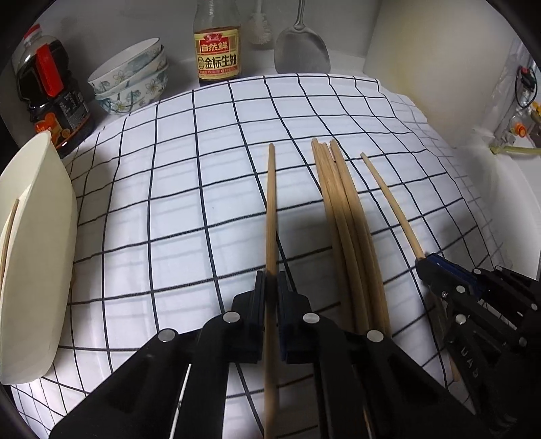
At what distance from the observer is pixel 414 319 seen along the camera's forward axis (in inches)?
4.56

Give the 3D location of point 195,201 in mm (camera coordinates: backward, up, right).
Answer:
(-156, 19, -59)

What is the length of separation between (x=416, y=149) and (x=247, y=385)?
29.6cm

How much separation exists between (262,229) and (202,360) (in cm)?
10.4

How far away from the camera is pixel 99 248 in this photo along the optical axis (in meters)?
0.13

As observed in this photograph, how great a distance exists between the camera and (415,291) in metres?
0.13

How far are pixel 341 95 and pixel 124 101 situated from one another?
0.956 feet

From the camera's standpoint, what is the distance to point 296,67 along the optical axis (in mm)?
237

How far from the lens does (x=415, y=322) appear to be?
11.5 centimetres

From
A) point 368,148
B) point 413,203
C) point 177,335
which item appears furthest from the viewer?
point 368,148

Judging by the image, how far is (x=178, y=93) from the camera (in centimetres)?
24.7

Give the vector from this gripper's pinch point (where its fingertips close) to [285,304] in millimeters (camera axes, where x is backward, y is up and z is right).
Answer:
(44, 0, 7)

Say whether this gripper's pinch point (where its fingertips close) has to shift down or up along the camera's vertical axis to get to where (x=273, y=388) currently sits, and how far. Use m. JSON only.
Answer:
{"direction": "down", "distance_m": 0.062}

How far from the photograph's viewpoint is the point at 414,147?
0.21 metres

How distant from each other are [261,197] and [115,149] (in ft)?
0.61

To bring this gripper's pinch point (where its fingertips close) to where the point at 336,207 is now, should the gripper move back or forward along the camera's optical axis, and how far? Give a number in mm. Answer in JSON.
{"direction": "forward", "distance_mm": 24}

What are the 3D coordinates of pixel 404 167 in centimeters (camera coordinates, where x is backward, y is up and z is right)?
(-18.7, 6.4, 14.7)

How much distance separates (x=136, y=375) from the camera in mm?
43

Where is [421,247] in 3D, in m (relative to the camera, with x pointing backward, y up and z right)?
(-0.145, -0.018, 0.130)

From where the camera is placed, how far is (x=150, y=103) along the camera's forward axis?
215 millimetres

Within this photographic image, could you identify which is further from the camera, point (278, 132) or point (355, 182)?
point (278, 132)

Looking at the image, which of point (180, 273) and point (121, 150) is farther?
point (121, 150)

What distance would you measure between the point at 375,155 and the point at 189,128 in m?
0.20

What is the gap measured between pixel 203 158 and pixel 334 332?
174 mm

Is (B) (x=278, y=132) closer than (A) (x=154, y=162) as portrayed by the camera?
No

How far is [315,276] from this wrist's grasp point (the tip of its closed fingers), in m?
0.03

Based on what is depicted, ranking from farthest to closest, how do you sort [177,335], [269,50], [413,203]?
[269,50], [413,203], [177,335]
